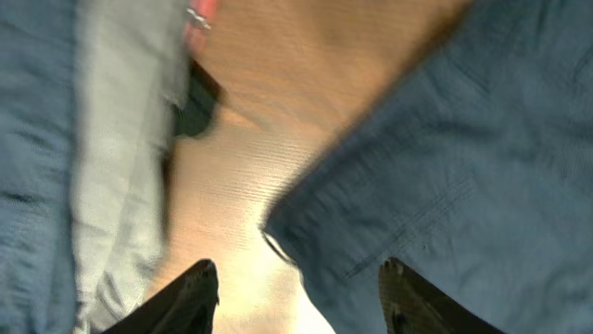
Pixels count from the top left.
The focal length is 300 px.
Q1. Can you tell me whether the blue cloth @ (38, 289) or the navy cloth @ (449, 189) is closer to the gripper's fingertips?
Options: the navy cloth | the blue cloth
A1. the navy cloth

Q2. Horizontal direction for moving the blue cloth @ (38, 289) to the grey cloth @ (132, 56)? (left/right)
Options: left | right
A2. right

Q3. Would a 6 centimeters advance along the gripper axis leave the fingertips short of the level of the grey cloth @ (132, 56)?
Options: Yes | No
A3. Yes

Q4. Relative to the grey cloth @ (132, 56), is the blue cloth @ (38, 289) up or down in the image?
Options: down | up
A4. down

